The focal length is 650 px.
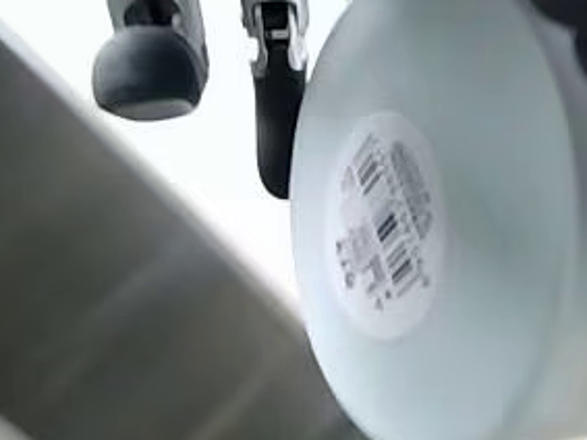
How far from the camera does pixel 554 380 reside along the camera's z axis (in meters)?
0.081

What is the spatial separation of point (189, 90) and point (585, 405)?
85 mm

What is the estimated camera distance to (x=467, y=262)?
89mm

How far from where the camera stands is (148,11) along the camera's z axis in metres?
0.126

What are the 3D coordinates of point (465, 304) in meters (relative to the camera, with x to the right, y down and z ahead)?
(0.024, 0.012, 0.089)

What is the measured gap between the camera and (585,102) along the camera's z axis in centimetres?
7.6

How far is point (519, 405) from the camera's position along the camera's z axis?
0.084m

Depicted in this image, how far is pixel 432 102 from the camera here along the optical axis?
0.094 meters

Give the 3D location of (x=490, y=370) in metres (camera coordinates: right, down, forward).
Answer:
(0.027, 0.021, 0.087)

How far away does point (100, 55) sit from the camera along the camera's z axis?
12.4 cm

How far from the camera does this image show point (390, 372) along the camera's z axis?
4.04 inches

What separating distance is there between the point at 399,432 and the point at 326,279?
31 mm

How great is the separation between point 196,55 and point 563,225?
0.263ft

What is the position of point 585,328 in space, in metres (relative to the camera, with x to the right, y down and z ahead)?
(0.037, 0.014, 0.079)

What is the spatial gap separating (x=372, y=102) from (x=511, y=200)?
0.034 m

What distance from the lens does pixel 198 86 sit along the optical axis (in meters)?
0.124
